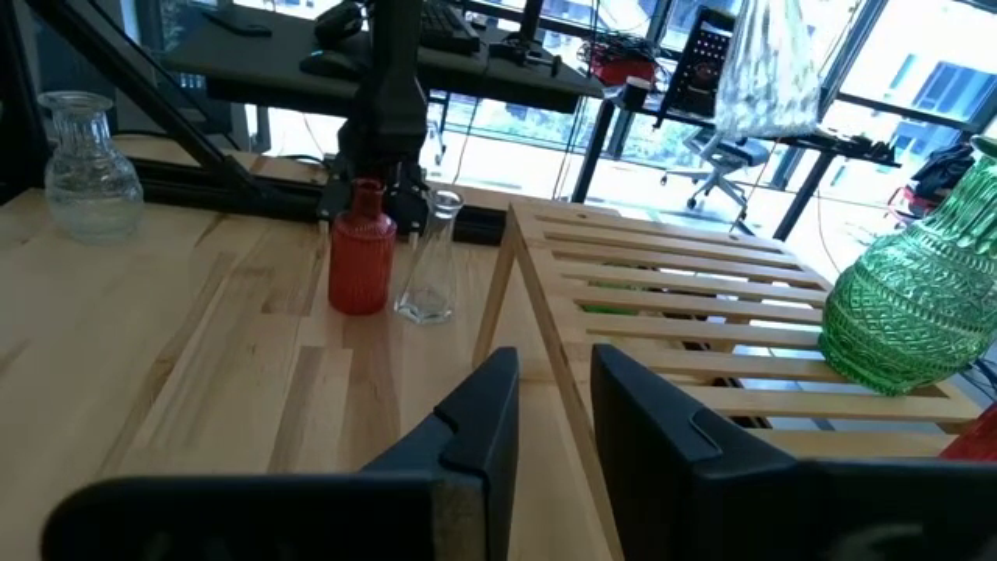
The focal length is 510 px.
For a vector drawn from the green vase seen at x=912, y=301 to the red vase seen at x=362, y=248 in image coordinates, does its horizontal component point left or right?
left
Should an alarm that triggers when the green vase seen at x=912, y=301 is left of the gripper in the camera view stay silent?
yes
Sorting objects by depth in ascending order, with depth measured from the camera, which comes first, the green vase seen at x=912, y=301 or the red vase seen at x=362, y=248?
the green vase
